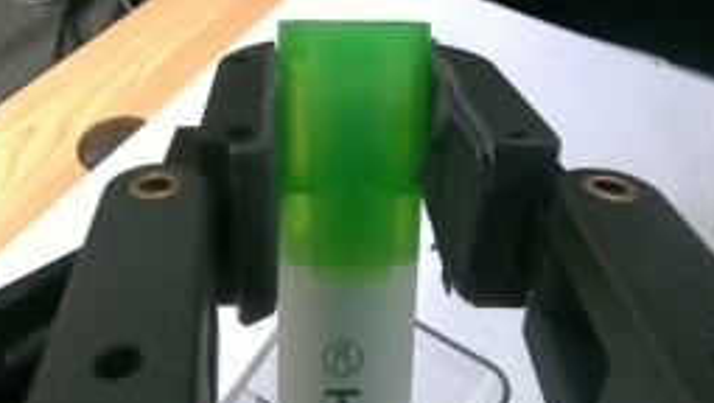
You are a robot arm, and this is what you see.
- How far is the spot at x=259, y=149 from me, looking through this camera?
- 81 millimeters
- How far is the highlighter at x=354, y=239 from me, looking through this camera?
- 105 millimeters
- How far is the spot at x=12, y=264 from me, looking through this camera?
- 276 millimeters
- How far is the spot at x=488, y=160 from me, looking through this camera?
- 85 millimeters
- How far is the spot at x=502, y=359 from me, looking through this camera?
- 279 millimeters
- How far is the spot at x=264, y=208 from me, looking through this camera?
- 83 millimeters
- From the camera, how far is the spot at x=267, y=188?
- 83 millimeters
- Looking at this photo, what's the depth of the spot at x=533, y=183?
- 86 millimeters
